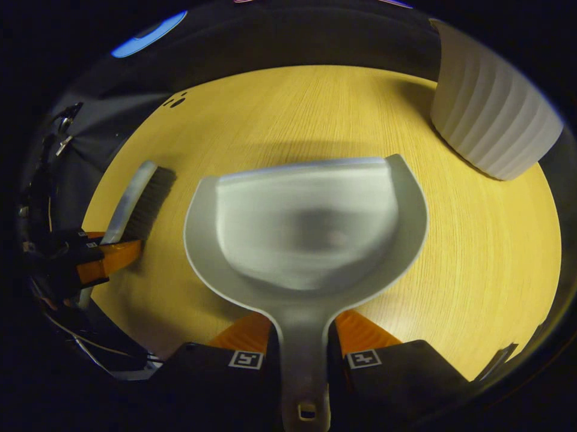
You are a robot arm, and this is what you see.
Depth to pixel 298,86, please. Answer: I'd estimate 29.5 cm.
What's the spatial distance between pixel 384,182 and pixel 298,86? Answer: Estimated: 29.8 cm.
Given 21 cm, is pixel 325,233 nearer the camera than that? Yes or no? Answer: Yes
